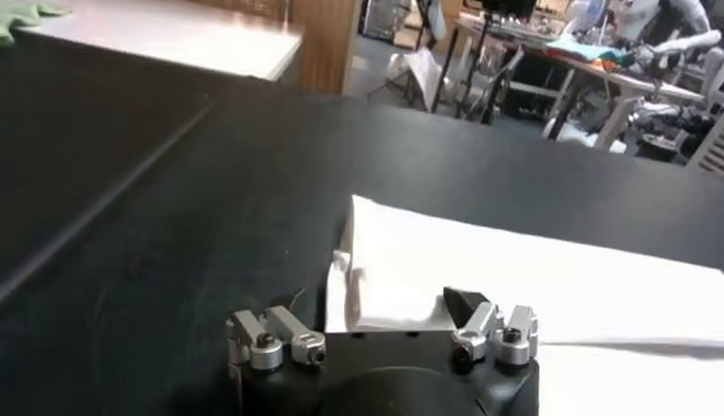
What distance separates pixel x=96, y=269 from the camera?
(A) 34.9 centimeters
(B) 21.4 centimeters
(B) 21.4 centimeters
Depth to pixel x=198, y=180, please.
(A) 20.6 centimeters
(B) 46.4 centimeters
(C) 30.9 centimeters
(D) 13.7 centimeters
(C) 30.9 centimeters
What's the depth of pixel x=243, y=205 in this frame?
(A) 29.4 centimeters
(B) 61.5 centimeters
(A) 29.4 centimeters
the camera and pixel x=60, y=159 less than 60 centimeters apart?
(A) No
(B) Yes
(B) Yes
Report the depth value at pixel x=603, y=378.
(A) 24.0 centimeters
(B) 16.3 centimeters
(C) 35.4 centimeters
(A) 24.0 centimeters
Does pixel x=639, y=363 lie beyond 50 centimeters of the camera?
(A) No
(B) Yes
(A) No
